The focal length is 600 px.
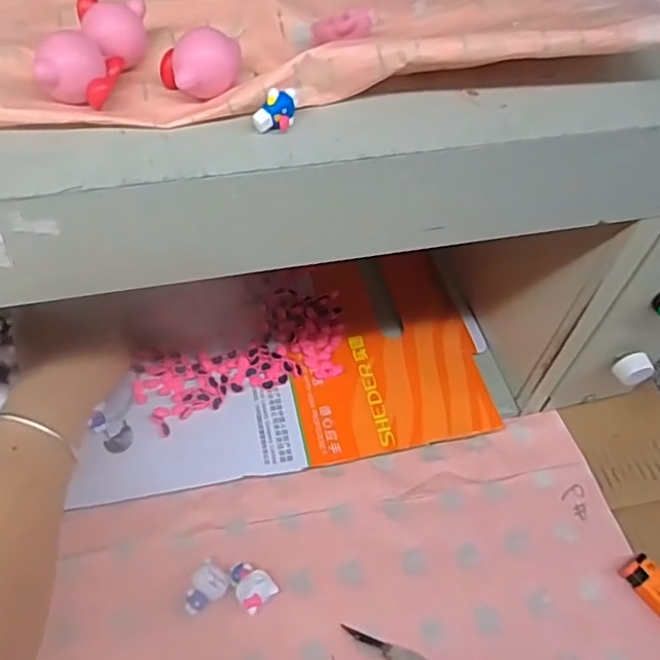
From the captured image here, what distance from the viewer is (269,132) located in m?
0.264

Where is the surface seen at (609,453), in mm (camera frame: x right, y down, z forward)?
(224, 100, 498)

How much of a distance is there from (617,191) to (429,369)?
229 millimetres

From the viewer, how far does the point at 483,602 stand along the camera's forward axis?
0.420 meters

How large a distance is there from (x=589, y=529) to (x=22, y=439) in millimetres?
399

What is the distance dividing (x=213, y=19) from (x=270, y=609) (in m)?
0.358

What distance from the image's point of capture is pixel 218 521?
0.429m

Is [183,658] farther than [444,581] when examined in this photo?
No

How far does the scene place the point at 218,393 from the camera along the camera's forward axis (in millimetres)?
483

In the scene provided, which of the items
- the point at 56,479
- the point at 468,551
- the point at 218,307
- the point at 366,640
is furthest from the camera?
the point at 218,307

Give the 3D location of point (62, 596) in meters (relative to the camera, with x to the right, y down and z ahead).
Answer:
(-0.178, 0.177, 0.387)

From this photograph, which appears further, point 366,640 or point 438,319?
point 438,319

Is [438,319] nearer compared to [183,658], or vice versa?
[183,658]

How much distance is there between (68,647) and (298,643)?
147mm

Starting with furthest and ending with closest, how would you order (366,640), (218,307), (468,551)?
1. (218,307)
2. (468,551)
3. (366,640)

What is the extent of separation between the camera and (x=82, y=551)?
1.329 ft

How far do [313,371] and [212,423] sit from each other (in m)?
0.095

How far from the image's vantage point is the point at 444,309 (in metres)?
0.554

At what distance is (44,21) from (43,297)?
150 mm

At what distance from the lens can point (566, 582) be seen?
43.4 centimetres

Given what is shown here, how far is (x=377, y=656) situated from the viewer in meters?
0.388

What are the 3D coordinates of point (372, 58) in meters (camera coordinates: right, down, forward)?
(0.018, -0.118, 0.264)

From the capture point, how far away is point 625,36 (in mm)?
271
